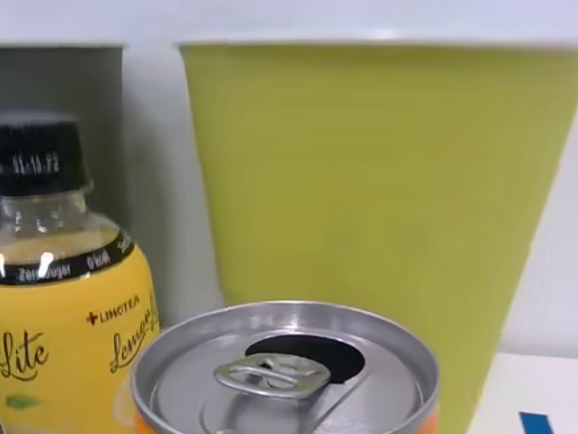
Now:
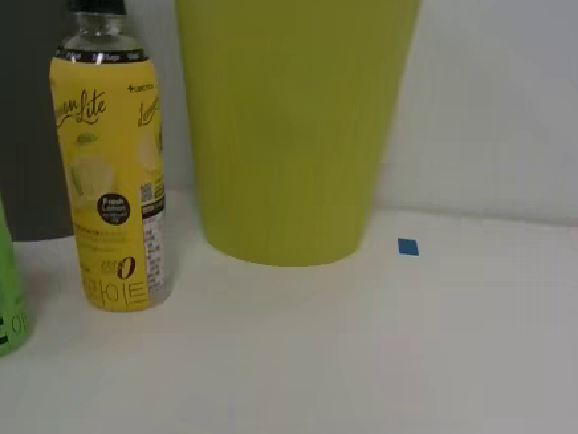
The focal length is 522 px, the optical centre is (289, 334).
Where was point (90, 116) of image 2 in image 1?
[23, 369]
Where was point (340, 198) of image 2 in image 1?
[446, 394]
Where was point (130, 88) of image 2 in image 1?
[92, 317]
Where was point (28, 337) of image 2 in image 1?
out of view
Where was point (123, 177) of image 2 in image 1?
out of view
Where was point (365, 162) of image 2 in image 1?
[484, 340]
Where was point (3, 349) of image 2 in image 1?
out of view
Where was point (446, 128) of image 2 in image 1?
out of view
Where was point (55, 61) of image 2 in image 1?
out of view
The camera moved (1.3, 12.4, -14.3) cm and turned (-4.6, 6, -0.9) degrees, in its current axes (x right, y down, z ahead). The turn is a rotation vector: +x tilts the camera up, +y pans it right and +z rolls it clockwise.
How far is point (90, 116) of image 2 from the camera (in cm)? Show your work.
Match in image 1: (23, 369)
Lens distortion: small
Corrected for the turn = (23, 369) rotated by (4.6, -6, 0.9) degrees = (-50, 323)
Disparity in y = 323 - 116 = 207 px
Pixels from centre = 323 - 334 = -11 px
Depth = (focal length * move down - pixels from centre * move ahead) / disparity = (522 * 12.4 - (-11) * (-14.3)) / 207 = (6472.8 - 157.3) / 207 = 6315.5 / 207 = 30.5 cm
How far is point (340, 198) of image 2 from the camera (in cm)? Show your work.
Match in image 1: (446, 394)
Lens distortion: small
Corrected for the turn = (446, 394) rotated by (4.6, -6, 0.9) degrees = (387, 353)
Disparity in y = 353 - 198 = 155 px
Pixels from centre = 353 - 334 = 19 px
Depth = (focal length * move down - pixels from centre * move ahead) / disparity = (522 * 12.4 - 19 * (-14.3)) / 155 = (6472.8 - (-271.7)) / 155 = 6744.5 / 155 = 43.5 cm
